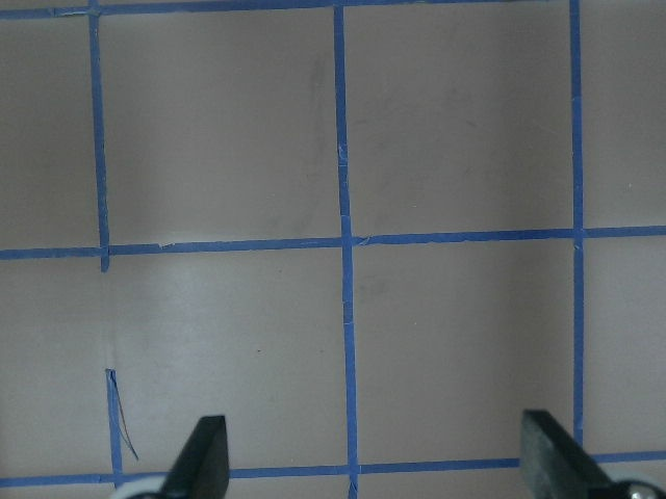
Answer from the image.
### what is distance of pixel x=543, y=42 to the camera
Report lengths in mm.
484 millimetres.

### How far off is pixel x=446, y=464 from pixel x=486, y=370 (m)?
0.109 metres.

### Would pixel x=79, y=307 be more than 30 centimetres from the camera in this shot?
Yes.

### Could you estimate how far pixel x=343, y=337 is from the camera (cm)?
50.1 centimetres.

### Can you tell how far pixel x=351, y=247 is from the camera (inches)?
19.5 inches.

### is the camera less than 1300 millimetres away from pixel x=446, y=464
Yes.

